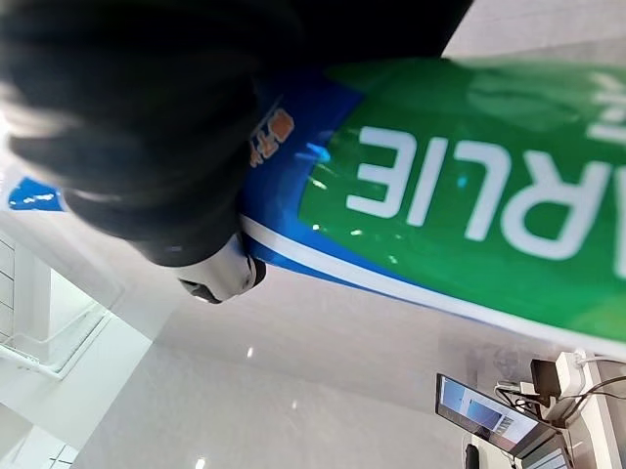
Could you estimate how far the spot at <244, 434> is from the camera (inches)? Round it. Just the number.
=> 48
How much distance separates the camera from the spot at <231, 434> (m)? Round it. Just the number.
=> 1.22
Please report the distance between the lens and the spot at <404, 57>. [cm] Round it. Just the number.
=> 9
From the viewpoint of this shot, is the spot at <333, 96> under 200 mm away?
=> Yes
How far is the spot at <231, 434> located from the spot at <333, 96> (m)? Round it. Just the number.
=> 1.41
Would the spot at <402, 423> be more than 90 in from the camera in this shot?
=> No
